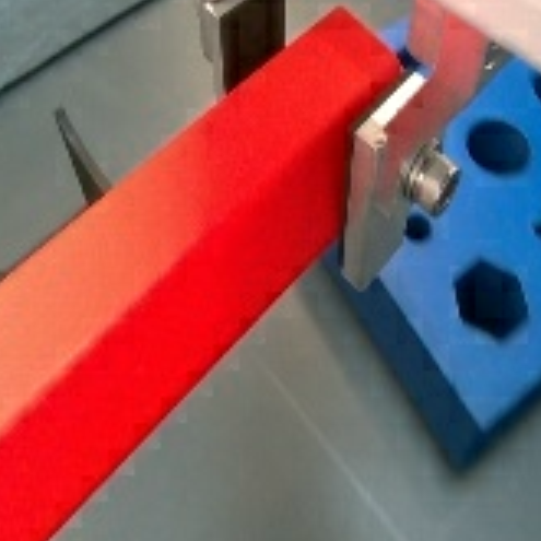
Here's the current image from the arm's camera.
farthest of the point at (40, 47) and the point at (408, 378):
the point at (40, 47)
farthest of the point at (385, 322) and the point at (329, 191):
the point at (385, 322)
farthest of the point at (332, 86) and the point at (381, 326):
the point at (381, 326)
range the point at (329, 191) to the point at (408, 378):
207 millimeters
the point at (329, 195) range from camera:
128 millimeters
